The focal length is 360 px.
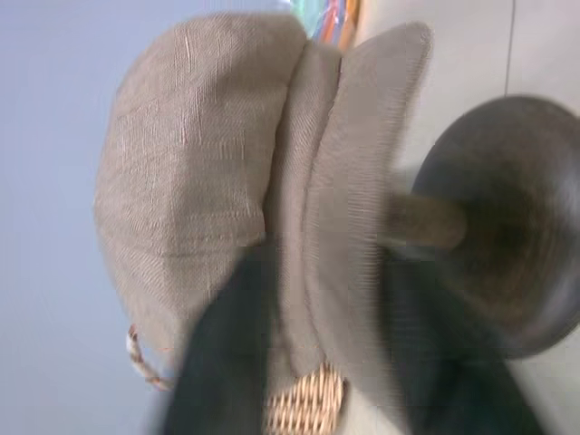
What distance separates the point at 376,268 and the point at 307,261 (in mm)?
35

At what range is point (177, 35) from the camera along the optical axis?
13.6 cm

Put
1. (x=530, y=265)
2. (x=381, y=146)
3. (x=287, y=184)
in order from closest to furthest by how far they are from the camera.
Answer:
(x=381, y=146) < (x=287, y=184) < (x=530, y=265)

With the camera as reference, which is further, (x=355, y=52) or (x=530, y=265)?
(x=530, y=265)

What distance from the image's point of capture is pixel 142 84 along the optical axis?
0.144m

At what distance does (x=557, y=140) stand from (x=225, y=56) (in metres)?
0.169

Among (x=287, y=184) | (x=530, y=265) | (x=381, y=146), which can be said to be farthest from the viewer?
(x=530, y=265)

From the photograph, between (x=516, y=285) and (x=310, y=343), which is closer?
(x=310, y=343)

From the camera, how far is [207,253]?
0.402 ft

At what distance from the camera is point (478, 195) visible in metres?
0.228

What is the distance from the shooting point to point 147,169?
5.17 inches

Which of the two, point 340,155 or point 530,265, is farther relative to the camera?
point 530,265

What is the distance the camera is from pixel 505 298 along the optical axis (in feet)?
0.666

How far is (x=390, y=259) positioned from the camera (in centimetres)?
8.9

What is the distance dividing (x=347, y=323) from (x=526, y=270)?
14.3 centimetres

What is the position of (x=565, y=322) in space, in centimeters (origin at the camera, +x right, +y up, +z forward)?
(13.7, -5.2, 17.6)

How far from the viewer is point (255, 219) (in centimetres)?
12.7

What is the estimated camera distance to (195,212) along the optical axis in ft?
0.398

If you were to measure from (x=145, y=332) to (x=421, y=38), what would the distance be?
0.501 ft

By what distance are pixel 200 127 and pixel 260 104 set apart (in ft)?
0.081

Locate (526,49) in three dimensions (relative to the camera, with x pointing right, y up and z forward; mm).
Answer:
(146, 105, 218)

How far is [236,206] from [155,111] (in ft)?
0.161

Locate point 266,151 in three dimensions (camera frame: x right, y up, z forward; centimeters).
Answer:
(-0.9, 2.5, 13.3)
